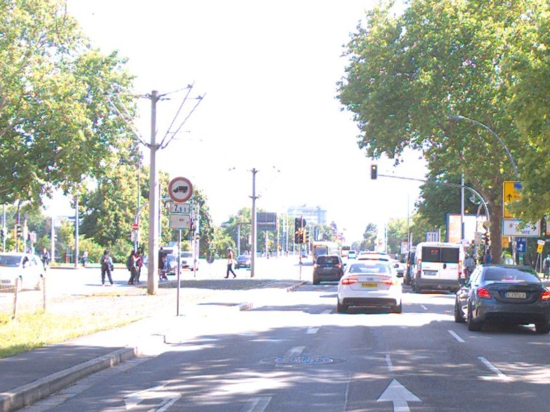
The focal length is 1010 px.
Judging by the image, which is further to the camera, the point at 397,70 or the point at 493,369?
the point at 397,70

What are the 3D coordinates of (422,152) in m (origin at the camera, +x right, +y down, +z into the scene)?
(7.85, -2.73, 53.61)

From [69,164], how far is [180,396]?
51905mm

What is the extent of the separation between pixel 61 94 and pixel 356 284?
3689 cm

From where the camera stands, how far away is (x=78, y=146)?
196 ft

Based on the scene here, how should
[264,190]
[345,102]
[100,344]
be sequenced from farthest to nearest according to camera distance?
[264,190], [345,102], [100,344]

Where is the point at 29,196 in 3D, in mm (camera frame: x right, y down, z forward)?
(-15446, -495, 66179)

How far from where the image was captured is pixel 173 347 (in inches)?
693

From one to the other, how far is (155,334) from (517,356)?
6715 mm

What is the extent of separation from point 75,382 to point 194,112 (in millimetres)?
26082

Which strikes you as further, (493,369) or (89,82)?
(89,82)

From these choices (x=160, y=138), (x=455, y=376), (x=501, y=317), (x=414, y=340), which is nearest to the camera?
(x=455, y=376)

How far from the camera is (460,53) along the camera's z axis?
183ft

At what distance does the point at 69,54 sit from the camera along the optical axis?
62831mm

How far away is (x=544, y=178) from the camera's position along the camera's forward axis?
3416cm

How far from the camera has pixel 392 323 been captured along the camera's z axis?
75.7 feet

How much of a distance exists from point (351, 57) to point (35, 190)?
66.4 ft

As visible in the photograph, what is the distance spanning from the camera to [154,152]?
38111mm

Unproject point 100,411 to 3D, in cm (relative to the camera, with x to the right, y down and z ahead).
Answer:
(-178, 200, 1046)

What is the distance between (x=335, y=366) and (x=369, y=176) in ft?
175

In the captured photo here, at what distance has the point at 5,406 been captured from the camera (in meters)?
10.6

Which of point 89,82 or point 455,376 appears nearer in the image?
point 455,376

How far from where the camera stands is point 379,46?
51.3m
